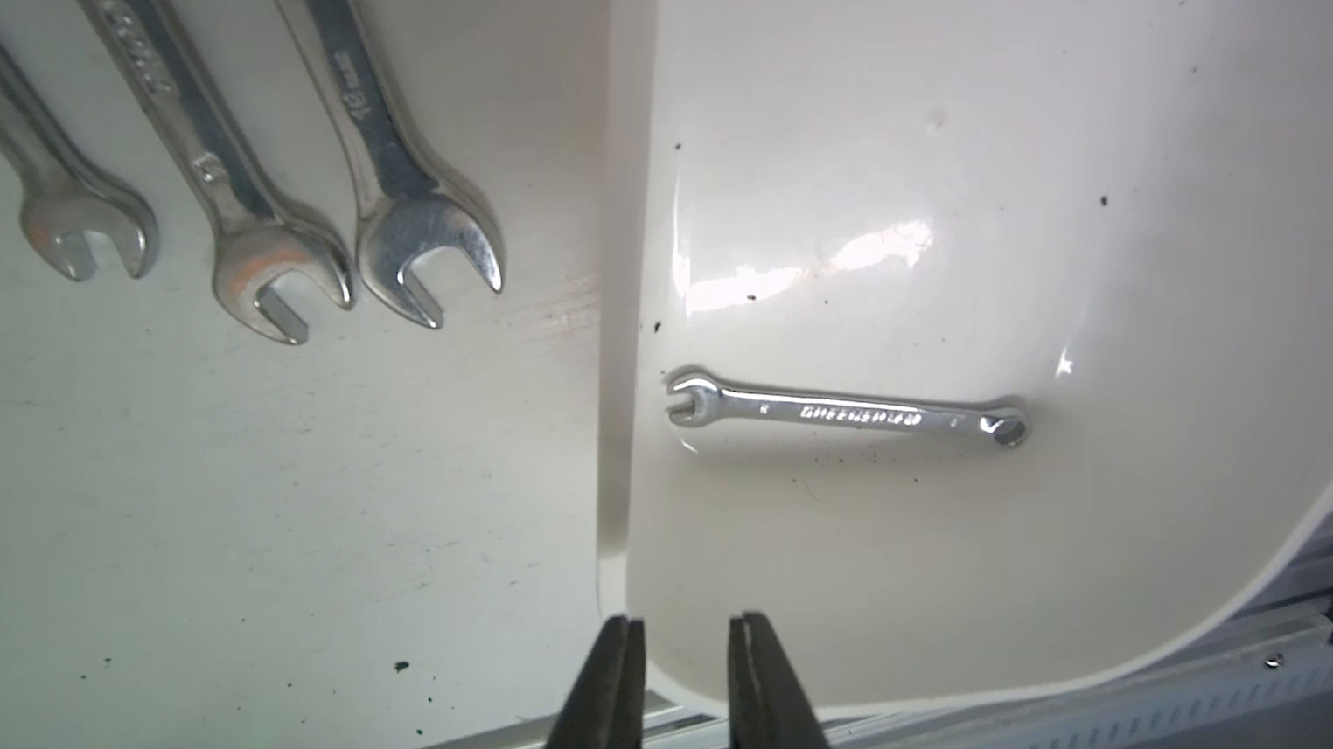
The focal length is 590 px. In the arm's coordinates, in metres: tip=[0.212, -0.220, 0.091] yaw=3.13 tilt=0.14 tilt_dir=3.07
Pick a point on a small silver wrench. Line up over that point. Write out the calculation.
Small silver wrench: at (994, 423)
Going straight down, the gripper lands at: (652, 361)
Gap right in the image ≈ 0.106 m
Gap up in the image ≈ -0.027 m
Image right, in the arm's axes = (cos(yaw), sin(yaw)) = (cos(3.13), sin(3.13)) = (-1.000, 0.012)
Image up, in the arm's axes = (-sin(yaw), cos(yaw)) = (-0.012, -1.000)
Move = gap right · image right + gap up · image up = 0.106 · (-1.000, 0.012) + (-0.027) · (-0.012, -1.000) = (-0.106, 0.028) m
Goal = tip + move = (0.212, -0.220) + (-0.106, 0.028) = (0.106, -0.192) m
Distance to move = √((-0.106)² + 0.028²) = 0.110 m
Lined up before the move (within 0.02 m)? 0.110 ≥ 0.02, so no
